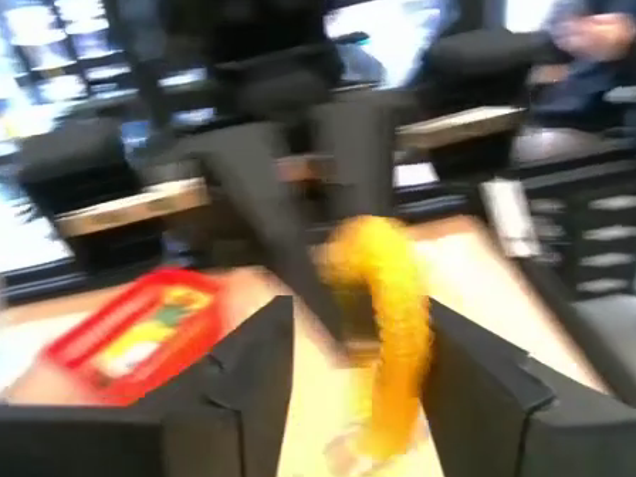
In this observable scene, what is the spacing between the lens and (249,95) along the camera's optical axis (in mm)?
164

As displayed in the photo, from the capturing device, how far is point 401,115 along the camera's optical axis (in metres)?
0.147

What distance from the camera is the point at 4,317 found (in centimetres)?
59.0

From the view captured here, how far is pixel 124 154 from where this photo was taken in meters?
0.148

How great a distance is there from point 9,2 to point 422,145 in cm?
334.4

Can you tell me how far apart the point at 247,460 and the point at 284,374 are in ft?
0.083

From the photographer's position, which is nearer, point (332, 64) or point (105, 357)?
point (332, 64)

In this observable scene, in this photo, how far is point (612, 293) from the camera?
0.647 meters

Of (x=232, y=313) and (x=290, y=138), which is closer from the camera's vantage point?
(x=290, y=138)

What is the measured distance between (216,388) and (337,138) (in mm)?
95

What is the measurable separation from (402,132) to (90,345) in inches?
16.68

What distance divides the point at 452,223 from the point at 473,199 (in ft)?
0.129

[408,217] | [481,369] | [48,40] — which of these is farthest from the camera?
[48,40]

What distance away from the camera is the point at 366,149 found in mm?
137

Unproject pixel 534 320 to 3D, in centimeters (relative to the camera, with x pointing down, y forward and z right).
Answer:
(7.4, 42.1, 19.7)

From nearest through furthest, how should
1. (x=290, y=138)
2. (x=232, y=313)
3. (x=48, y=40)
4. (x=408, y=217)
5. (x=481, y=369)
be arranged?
(x=481, y=369) → (x=290, y=138) → (x=232, y=313) → (x=408, y=217) → (x=48, y=40)

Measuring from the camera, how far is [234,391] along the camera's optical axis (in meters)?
0.062

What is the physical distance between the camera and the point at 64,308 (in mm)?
582

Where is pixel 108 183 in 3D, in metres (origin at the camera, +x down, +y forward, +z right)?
(-0.019, 0.153, -0.071)

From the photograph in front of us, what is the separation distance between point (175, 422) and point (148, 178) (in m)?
0.136

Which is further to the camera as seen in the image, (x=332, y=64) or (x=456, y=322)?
(x=332, y=64)

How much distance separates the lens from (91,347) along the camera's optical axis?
0.455 m

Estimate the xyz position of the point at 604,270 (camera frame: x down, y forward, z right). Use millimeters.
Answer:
(43, 627, 387)
